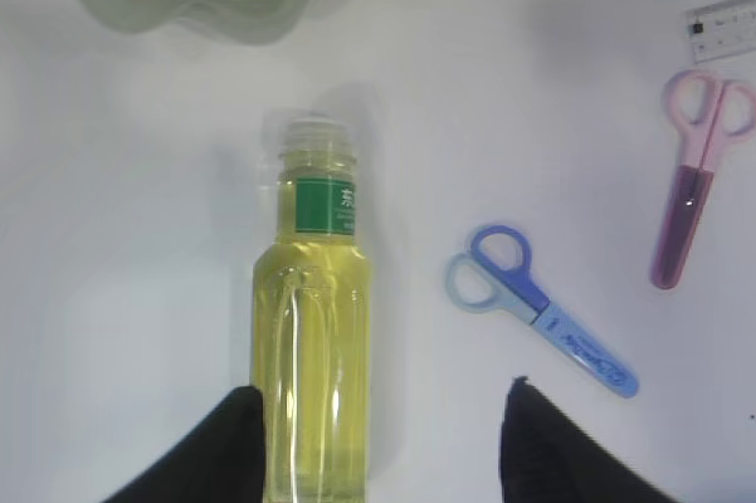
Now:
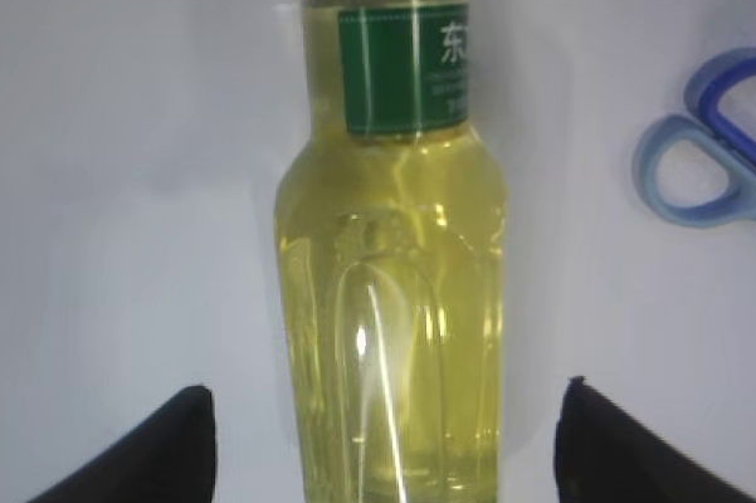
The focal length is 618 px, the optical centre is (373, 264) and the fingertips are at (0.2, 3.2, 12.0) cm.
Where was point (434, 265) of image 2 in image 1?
[335, 297]
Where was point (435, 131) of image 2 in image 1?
[337, 234]
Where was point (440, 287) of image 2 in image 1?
[338, 310]
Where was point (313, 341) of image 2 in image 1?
[268, 330]
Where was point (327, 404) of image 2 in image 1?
[273, 361]
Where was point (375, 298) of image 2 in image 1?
[304, 306]
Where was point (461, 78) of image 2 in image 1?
[350, 214]
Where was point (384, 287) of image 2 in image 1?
[310, 301]
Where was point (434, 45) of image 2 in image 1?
[338, 197]
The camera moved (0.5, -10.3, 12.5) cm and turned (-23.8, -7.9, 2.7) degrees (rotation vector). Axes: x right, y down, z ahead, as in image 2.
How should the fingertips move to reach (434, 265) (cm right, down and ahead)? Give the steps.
Same point in image 1: (335, 297)
Lens distortion: small
With the camera's turn undone = (335, 297) rotated by (23.8, 7.9, -2.7) degrees = (417, 29)
Shift in y = 29 - 265 = -236 px
Pixels from centre = 29 - 264 = -235 px
Depth = (focal length * move down - pixels from centre * move ahead) / shift = (618 * (-10.3) - (-235) * 12.5) / (-236) = (-6365.4 - (-2937.5)) / (-236) = -3427.9 / (-236) = 14.5 cm
Right of the camera = (x - centre x) * depth / focal length = (434 - 373) * 14.5 / 618 = 1.4 cm
Down from the camera = (y - centre y) * depth / focal length = (265 - 264) * 14.5 / 618 = 0.0 cm
Offset = (right, down, depth) - fingertips = (1.4, 0.0, 14.5) - (0.2, 3.2, 12.0) = (1.2, -3.2, 2.5) cm
Between the fingers? no
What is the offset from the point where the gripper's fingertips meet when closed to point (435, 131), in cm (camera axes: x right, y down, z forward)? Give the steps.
Same point in image 1: (337, 234)
Lens distortion: small
With the camera's turn undone = (337, 234) rotated by (23.8, 7.9, -2.7) degrees = (416, -46)
Shift in y = -46 - 131 = -177 px
Pixels from centre = -46 - 264 = -310 px
Depth = (focal length * move down - pixels from centre * move ahead) / shift = (618 * (-10.3) - (-310) * 12.5) / (-177) = (-6365.4 - (-3875)) / (-177) = -2490.4 / (-177) = 14.1 cm
Right of the camera = (x - centre x) * depth / focal length = (435 - 373) * 14.1 / 618 = 1.4 cm
Down from the camera = (y - centre y) * depth / focal length = (131 - 264) * 14.1 / 618 = -3.0 cm
Offset = (right, down, depth) - fingertips = (1.4, -3.0, 14.1) - (0.2, 3.2, 12.0) = (1.2, -6.2, 2.1) cm
Between the fingers? no
